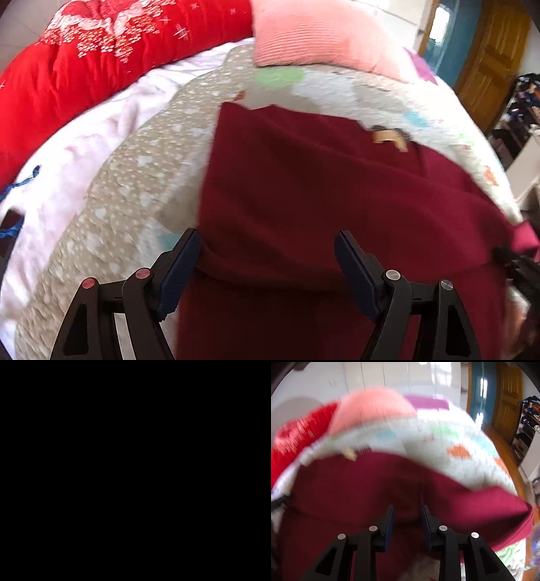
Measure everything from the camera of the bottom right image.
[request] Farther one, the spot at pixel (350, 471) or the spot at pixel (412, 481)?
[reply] The spot at pixel (350, 471)
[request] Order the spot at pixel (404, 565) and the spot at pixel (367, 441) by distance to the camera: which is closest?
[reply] The spot at pixel (404, 565)
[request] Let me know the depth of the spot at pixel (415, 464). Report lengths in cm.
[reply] 19.3 centimeters
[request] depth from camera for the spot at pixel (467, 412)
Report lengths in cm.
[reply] 198.8 centimeters
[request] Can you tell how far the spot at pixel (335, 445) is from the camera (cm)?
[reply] 33.7 centimeters
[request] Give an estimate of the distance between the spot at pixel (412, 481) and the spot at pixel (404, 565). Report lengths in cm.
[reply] 11.8 centimeters
